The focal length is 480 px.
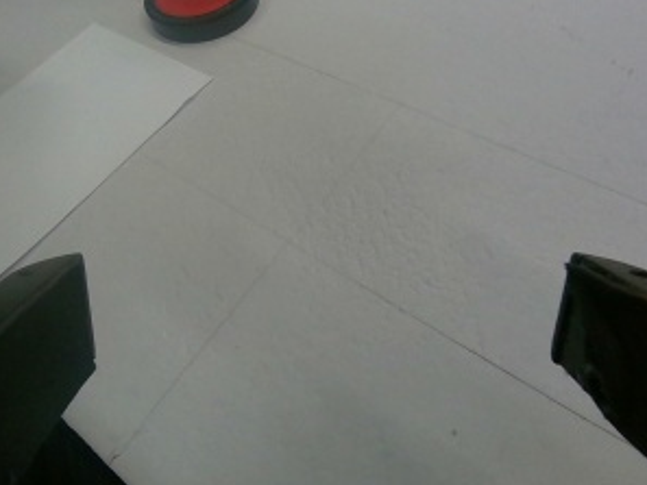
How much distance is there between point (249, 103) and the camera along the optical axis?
0.24m

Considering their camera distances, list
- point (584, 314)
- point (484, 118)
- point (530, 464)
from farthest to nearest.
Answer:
point (484, 118) → point (530, 464) → point (584, 314)

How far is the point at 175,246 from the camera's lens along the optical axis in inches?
8.01

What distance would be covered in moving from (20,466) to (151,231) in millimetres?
156

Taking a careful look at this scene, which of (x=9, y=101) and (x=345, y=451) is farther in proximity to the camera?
(x=9, y=101)

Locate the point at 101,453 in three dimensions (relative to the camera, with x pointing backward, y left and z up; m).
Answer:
(-0.164, 0.080, -0.077)

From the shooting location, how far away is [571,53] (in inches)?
9.64

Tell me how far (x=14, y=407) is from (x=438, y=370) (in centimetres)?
14.2

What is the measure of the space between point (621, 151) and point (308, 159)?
0.442 ft

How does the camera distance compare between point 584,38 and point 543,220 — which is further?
point 584,38

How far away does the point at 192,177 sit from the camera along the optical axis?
0.727 feet

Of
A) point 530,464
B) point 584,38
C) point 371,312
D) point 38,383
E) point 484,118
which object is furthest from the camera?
point 584,38

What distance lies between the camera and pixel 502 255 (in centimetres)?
19.3

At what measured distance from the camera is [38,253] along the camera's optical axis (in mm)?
206

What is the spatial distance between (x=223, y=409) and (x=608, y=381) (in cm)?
12.5

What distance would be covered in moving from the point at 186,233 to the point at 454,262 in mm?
114

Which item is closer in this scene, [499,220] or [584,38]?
[499,220]

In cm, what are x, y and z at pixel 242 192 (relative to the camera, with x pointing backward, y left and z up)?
(-21.5, 3.7, 2.3)

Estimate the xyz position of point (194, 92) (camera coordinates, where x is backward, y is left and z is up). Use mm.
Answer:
(-249, 69, 81)

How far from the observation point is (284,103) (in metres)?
0.24

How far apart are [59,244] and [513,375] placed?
19.5 centimetres

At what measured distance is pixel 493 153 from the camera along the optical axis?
21.8 centimetres

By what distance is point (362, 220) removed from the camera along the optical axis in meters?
0.20
